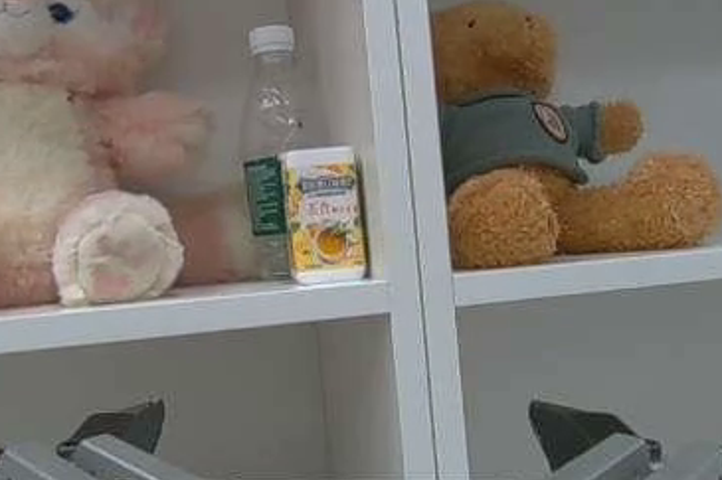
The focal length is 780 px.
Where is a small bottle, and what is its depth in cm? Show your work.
Location: (323, 178)
Edges: (287, 218), (361, 211)
Size in the image = sqrt((361 - 287)^2 + (218 - 211)^2) = 74 px
Physical size ≈ 4.4 cm
Depth = focal length * physical size / size in the image = 780 * 4.4 / 74 = 46.4 cm
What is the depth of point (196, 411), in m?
0.64
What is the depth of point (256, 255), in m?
0.55
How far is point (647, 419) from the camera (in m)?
0.71
